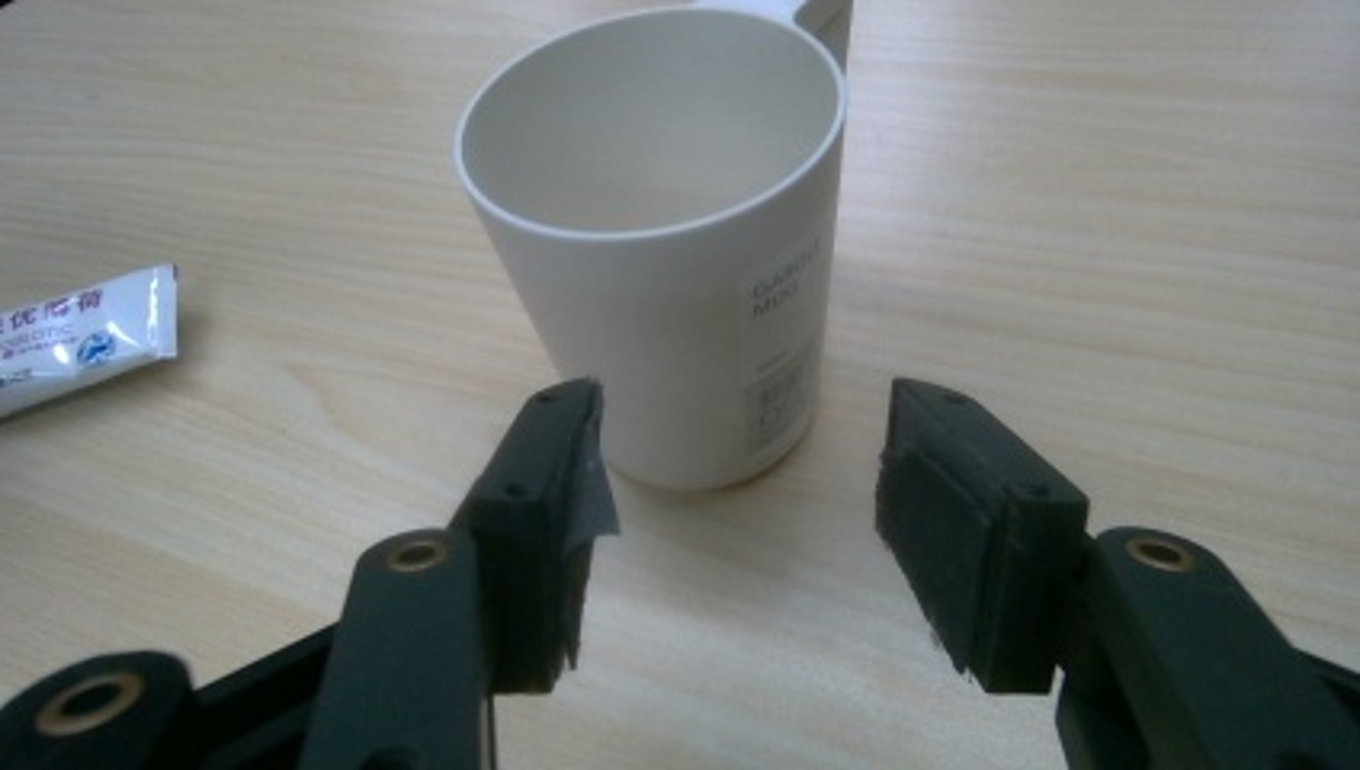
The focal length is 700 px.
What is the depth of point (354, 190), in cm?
30.2
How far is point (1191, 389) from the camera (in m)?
0.194
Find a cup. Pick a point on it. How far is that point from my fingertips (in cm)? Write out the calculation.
Where the fingertips would meet: pixel (734, 426), depth ≈ 11.2 cm
Cup: pixel (671, 274), depth ≈ 12.2 cm
Ahead = object depth - fingertip depth = 12.2 - 11.2 = 1.0 cm
Right of the fingertips ≈ -1.0 cm
Down from the fingertips ≈ -2.6 cm
Straight-line distance = √(ahead² + right² + down²) = √(1.0² + (-1.0)² + (-2.6)²) = 3.0 cm
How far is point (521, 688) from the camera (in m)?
0.075
